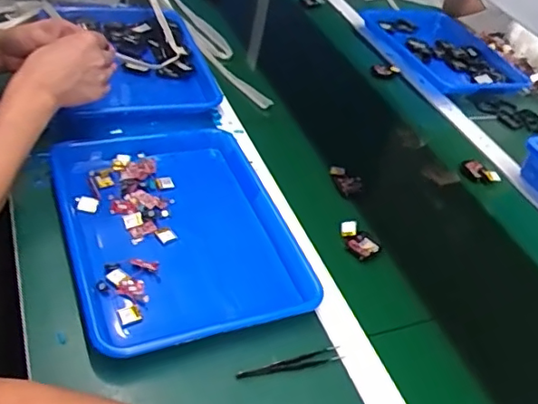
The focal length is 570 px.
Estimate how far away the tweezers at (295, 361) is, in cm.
58.0
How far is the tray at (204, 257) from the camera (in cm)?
69.0
